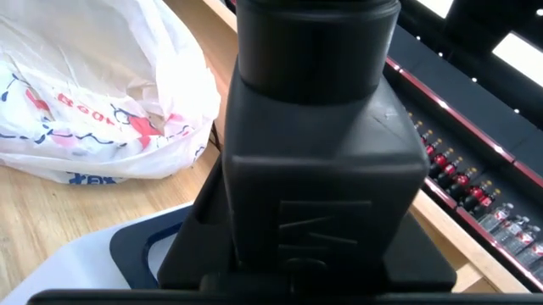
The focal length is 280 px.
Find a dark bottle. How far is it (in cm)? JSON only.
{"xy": [462, 177], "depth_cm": 172.5}
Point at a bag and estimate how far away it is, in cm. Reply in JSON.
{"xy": [110, 97], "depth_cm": 32.7}
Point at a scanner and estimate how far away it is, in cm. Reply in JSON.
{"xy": [300, 233], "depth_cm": 5.9}
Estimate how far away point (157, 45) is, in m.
0.355
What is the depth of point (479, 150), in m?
1.699
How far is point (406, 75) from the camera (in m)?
1.848
